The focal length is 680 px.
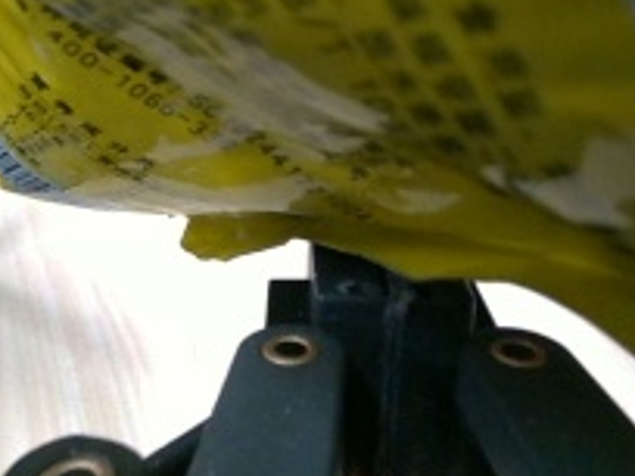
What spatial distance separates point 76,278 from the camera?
0.278m

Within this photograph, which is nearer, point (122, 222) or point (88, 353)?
point (88, 353)

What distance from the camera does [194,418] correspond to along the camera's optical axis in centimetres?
22.6

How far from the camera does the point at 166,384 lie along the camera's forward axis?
0.237 metres

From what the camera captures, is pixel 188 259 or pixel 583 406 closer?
pixel 583 406

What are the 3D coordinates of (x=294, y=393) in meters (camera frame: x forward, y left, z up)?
(0.068, 0.002, -0.015)

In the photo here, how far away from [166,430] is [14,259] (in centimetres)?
11.7

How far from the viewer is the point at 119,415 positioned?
22.8cm

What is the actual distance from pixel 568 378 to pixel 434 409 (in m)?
0.017

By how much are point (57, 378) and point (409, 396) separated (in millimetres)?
192

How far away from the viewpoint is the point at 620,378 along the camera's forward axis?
23.1cm

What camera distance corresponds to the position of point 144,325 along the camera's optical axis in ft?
0.843

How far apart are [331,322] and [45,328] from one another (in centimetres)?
20.7

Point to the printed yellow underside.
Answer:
[337,4]

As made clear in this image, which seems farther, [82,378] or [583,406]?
[82,378]

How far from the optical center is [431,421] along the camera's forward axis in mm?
83

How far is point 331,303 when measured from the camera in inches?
3.23

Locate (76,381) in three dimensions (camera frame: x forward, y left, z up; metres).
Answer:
(0.239, 0.085, -0.050)
